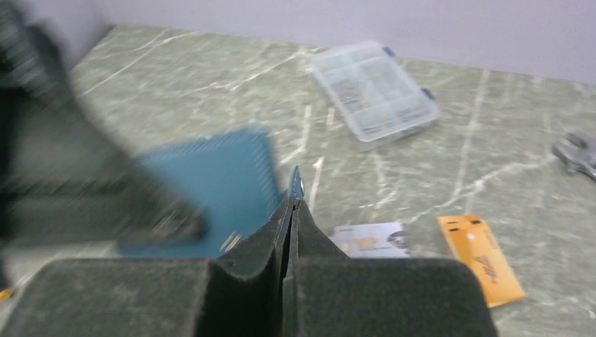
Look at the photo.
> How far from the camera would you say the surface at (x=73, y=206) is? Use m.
0.123 metres
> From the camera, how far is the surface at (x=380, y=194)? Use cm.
43.1 centimetres
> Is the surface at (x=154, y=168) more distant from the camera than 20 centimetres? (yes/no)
no
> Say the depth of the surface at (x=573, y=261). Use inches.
14.7 inches
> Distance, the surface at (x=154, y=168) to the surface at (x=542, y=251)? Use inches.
18.0 inches
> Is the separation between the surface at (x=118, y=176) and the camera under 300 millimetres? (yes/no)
yes
